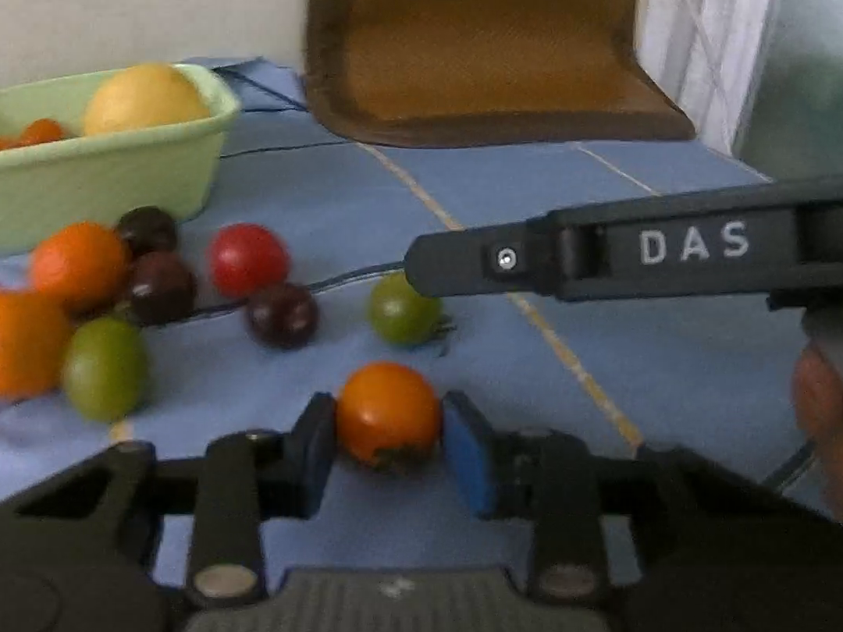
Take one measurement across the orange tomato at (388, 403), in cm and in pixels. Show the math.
Physical size: about 2.7 cm
Opposite edges: (387, 361), (391, 465)
Size in pixels = sqrt((391 - 387)^2 + (465 - 361)^2) = 104 px
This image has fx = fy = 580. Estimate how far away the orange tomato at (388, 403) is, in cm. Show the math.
Depth = focal length * physical size / size in pixels = 580 * 2.7 / 104 = 15.1 cm
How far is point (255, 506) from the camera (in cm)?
7.7
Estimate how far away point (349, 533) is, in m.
0.14
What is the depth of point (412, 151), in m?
0.37
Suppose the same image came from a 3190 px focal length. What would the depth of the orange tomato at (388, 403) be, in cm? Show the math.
Depth = focal length * physical size / size in pixels = 3190 * 2.7 / 104 = 82.8 cm
